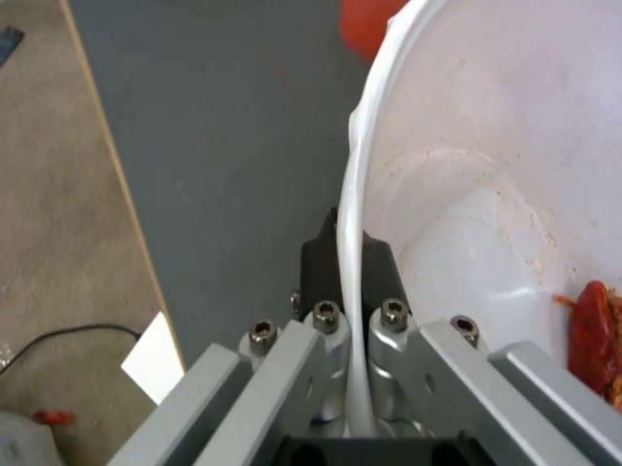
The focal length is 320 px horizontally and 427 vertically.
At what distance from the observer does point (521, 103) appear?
177 millimetres

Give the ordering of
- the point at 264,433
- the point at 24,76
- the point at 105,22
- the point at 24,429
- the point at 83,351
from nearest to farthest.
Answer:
the point at 264,433, the point at 105,22, the point at 24,429, the point at 83,351, the point at 24,76

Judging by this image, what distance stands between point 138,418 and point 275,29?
31.87 inches

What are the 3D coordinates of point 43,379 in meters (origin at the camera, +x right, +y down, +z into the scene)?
(-0.643, 0.264, 0.749)

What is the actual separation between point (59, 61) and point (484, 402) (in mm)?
1318

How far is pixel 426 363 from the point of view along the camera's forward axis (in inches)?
3.15

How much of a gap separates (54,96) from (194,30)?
1.002 metres

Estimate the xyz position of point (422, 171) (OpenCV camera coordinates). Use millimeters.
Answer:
(65, -27, 184)

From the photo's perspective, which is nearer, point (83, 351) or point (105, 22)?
point (105, 22)

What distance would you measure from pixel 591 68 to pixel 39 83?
1287 millimetres

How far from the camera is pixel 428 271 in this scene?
0.181 m

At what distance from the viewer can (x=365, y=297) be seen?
10.5 cm

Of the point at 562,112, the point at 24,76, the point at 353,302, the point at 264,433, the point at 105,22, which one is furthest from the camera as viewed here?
the point at 24,76

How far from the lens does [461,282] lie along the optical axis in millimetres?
183

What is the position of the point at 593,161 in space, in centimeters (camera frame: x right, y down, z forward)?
(16.1, -3.1, 17.8)

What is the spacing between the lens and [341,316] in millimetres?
100

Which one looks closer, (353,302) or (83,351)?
(353,302)

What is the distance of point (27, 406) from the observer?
72.7 cm

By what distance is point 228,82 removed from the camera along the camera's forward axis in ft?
0.801

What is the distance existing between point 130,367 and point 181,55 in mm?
710

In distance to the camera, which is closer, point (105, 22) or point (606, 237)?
point (606, 237)

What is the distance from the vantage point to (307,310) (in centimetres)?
10.2

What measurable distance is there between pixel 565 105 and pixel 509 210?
0.051 metres
